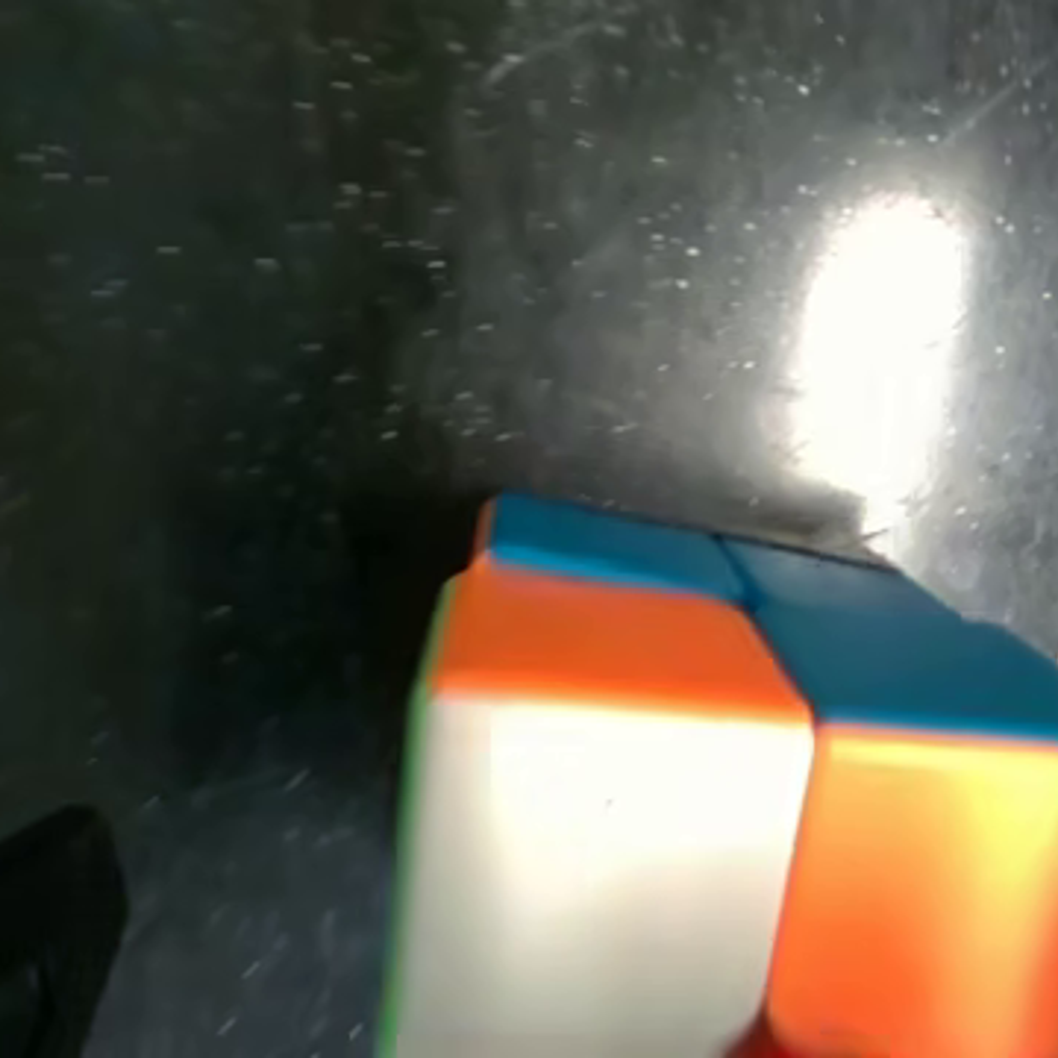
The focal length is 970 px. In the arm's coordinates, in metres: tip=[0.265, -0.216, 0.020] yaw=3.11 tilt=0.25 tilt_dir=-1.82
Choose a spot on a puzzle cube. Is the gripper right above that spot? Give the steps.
Puzzle cube: pixel (792, 794)
Where the gripper would land: (582, 833)
Offset right in the picture ~ 0.012 m
Offset up in the picture ~ 0.020 m
Picture right, in the arm's axes = (cos(yaw), sin(yaw)) = (cos(3.11), sin(3.11)) = (-1.000, 0.032)
Picture up, in the arm's axes = (-sin(yaw), cos(yaw)) = (-0.032, -1.000)
Move = offset right * picture right + offset up * picture up = 0.012 * (-1.000, 0.032) + 0.020 * (-0.032, -1.000) = (-0.013, -0.020) m
Target = tip + move = (0.265, -0.216) + (-0.013, -0.020) = (0.252, -0.236) m
Distance to move = sqrt((-0.013)**2 + (-0.020)**2) = 0.024 m
Lined up (within 0.02 m)? 0.024 >= 0.02, so no
